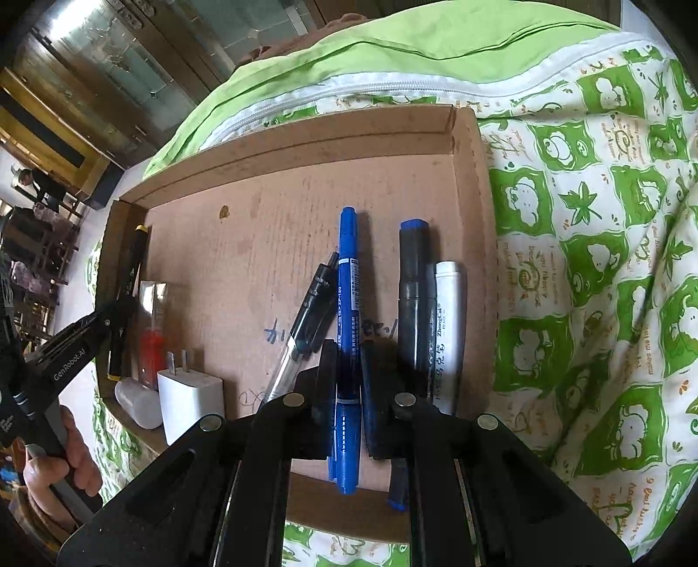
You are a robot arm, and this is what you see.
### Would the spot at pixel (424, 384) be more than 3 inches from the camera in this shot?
Yes

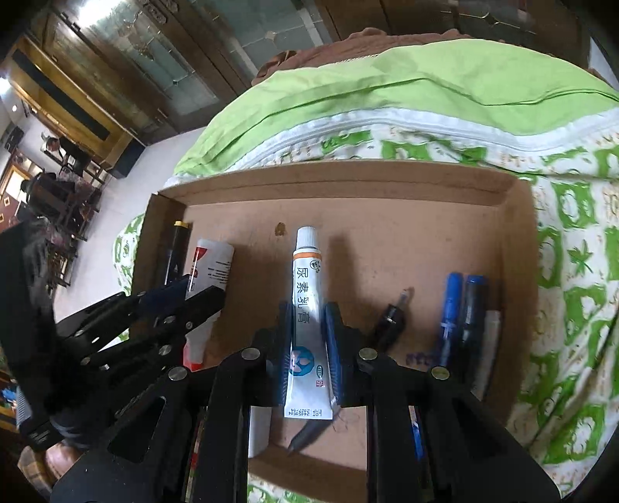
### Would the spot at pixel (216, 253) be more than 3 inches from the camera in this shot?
Yes

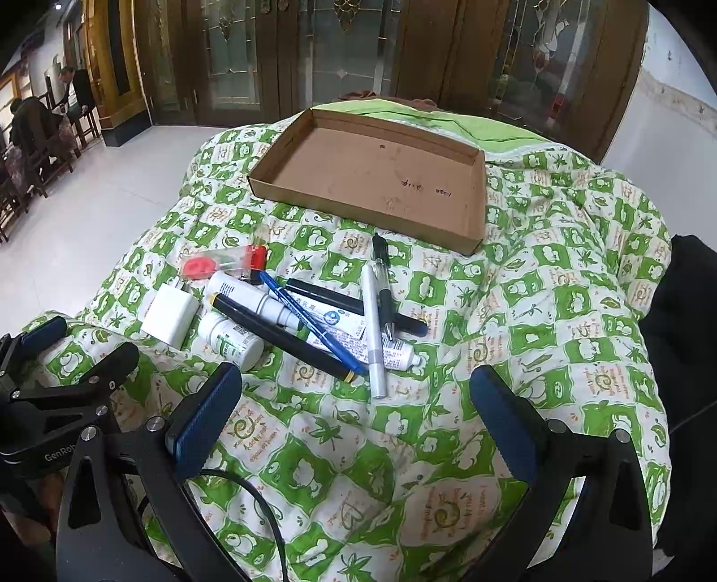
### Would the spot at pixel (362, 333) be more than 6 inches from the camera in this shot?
Yes

